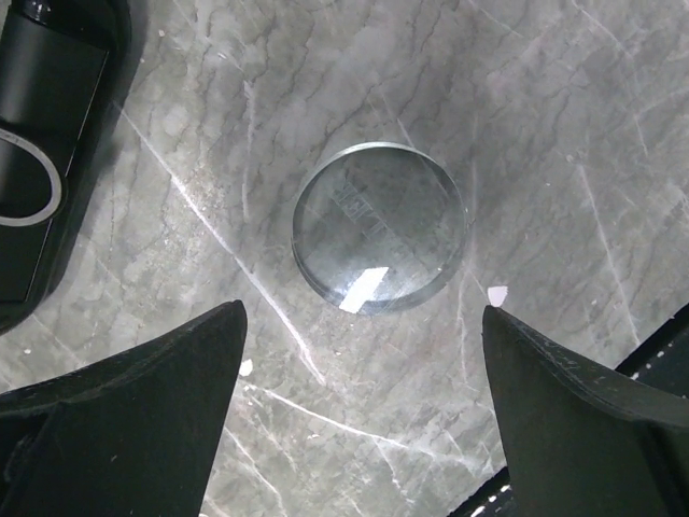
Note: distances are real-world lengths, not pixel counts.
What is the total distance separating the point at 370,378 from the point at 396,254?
59 millimetres

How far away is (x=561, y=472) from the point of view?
8.1cm

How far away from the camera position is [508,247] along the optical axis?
0.578 feet

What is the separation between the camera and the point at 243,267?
17.6 centimetres

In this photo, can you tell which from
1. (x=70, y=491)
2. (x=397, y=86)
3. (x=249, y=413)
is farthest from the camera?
(x=249, y=413)

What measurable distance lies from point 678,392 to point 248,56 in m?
0.236

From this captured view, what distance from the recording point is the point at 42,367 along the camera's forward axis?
190 millimetres

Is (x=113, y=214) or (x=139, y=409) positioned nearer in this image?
(x=139, y=409)

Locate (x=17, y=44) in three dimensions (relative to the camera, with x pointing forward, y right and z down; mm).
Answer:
(124, -83, -54)

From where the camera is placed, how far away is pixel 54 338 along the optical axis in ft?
0.608

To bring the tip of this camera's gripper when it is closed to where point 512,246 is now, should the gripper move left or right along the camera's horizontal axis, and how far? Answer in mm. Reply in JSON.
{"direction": "right", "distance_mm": 60}

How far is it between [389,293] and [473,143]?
0.064 metres

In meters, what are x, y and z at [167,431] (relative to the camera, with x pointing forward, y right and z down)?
(0.099, -0.037, 0.036)

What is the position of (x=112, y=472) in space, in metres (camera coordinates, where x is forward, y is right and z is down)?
(0.080, -0.038, 0.036)

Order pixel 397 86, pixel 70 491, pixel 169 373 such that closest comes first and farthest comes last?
pixel 70 491
pixel 169 373
pixel 397 86

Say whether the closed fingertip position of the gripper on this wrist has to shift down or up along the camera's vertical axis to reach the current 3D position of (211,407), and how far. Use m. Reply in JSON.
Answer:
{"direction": "down", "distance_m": 0.020}

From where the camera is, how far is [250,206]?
167mm

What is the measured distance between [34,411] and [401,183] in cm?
12.4

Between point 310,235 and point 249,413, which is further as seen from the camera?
point 249,413

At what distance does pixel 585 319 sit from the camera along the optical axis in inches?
7.51

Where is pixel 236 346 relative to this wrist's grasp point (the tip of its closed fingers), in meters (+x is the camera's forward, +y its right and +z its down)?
(-0.006, -0.038, 0.008)

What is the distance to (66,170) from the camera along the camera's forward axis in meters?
0.145

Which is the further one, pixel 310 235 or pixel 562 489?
pixel 310 235

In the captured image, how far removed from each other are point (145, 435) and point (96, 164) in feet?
0.343

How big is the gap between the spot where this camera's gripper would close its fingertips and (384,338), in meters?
0.045

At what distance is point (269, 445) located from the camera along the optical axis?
0.692 feet

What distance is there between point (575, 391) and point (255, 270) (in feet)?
0.409
